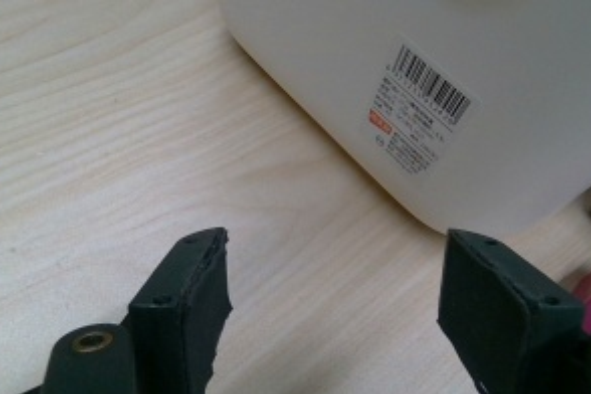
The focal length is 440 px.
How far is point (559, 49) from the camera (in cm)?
9.1
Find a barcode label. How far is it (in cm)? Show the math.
Location: (411, 67)
Edge pixels: (399, 57), (464, 114)
Apparent size = √((464 - 399)² + (114 - 57)²) = 86 px
True size ≈ 2.4 cm
Depth = focal length × true size / apparent size = 440 × 2.4 / 86 = 12.3 cm
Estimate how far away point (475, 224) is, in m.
0.137
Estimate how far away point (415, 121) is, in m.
0.129
